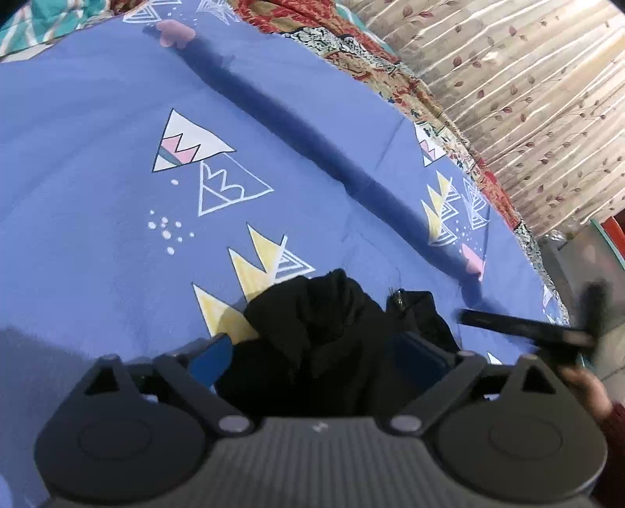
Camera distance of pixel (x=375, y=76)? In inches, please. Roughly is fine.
Approximately 18 in.
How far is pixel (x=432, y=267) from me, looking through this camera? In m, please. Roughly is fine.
It's about 0.44 m away.
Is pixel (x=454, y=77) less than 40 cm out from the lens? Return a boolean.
False
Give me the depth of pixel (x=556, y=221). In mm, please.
Estimated at 1086 mm.
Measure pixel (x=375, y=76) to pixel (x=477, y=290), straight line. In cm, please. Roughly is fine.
Approximately 43 cm.
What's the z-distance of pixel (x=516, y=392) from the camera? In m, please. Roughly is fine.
Close to 0.06 m.
